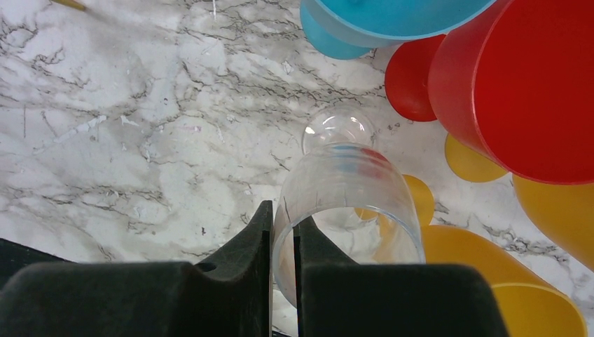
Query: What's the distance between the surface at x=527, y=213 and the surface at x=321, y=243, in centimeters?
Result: 15.9 centimeters.
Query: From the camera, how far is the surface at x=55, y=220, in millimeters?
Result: 317 millimeters.
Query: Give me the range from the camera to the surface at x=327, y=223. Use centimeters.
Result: 15.4 centimeters.
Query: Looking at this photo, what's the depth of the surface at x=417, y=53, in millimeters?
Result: 259 millimeters.
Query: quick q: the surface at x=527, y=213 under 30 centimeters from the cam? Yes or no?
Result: Yes.
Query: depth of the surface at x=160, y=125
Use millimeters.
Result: 285 millimeters.
